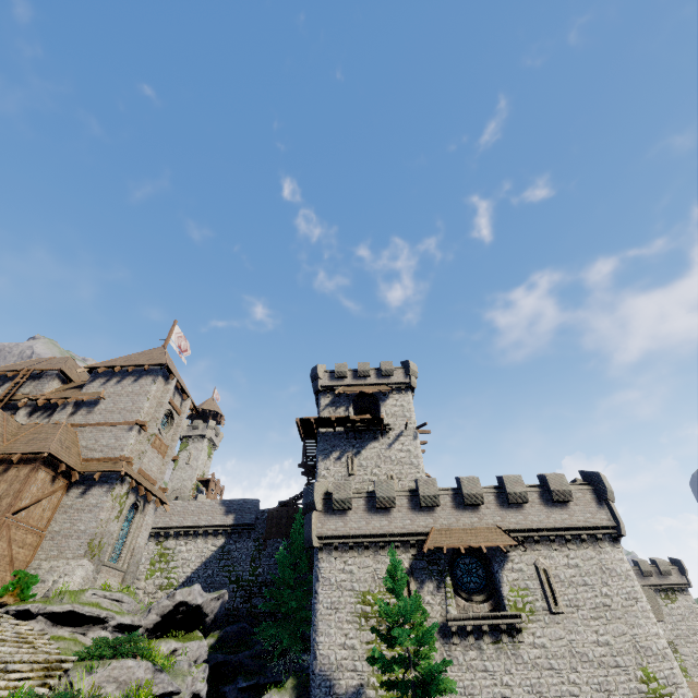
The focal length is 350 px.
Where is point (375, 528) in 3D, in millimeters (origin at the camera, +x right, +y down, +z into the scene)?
(1775, 11920, 23188)

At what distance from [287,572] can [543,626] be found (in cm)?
1782

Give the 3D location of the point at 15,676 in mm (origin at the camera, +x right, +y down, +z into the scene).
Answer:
(-10009, 9845, 10484)

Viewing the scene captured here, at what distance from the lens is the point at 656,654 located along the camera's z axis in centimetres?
1888

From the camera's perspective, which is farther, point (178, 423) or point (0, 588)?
point (178, 423)

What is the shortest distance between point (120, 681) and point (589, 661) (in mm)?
22524

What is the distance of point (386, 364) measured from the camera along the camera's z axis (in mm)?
38531

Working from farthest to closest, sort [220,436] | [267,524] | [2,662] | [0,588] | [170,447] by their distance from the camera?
1. [220,436]
2. [267,524]
3. [170,447]
4. [0,588]
5. [2,662]

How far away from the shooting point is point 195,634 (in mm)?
22438

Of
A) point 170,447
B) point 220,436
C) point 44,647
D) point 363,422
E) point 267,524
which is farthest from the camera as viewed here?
point 220,436

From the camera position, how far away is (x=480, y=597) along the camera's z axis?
2123 centimetres

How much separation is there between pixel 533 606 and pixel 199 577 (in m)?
29.1

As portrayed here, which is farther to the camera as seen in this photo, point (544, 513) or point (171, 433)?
point (171, 433)

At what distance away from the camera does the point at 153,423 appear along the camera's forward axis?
27.1 m

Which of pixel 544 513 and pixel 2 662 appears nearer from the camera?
pixel 2 662

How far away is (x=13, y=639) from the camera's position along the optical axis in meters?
14.9

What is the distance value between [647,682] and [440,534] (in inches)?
467

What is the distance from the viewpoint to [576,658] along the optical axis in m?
18.9

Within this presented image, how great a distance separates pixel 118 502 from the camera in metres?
22.8

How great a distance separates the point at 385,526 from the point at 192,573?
22.6 meters

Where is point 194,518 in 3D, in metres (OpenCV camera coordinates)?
(-16.14, 17.74, 36.50)

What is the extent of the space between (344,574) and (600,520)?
17.1 metres

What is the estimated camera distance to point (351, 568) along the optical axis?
22062 mm
